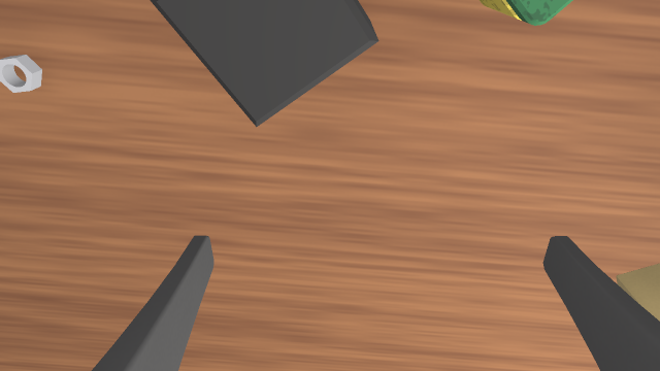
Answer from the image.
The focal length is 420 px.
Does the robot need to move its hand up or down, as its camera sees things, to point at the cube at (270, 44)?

Up

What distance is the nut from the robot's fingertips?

119 millimeters

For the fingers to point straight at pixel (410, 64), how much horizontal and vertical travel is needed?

11 millimeters right, 39 millimeters up

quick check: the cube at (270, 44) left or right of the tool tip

Left

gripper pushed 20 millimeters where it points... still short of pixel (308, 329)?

Yes

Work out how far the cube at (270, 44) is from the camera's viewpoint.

88 millimeters

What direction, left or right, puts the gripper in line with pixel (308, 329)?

Left

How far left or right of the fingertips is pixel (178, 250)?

71 millimeters left

